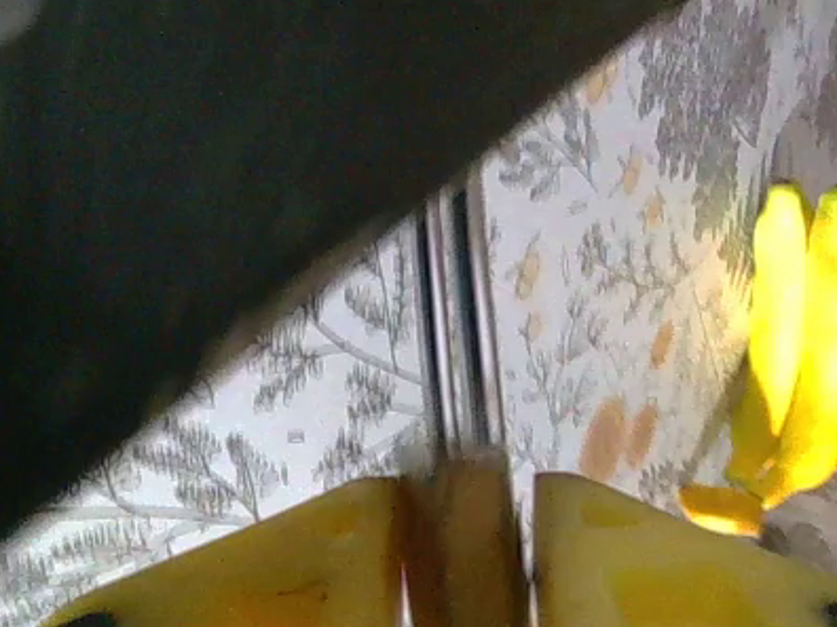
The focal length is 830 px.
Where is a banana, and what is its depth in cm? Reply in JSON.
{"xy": [780, 226], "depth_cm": 40.3}
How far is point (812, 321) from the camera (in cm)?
41.0
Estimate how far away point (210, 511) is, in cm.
15.5
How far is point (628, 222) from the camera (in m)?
0.29
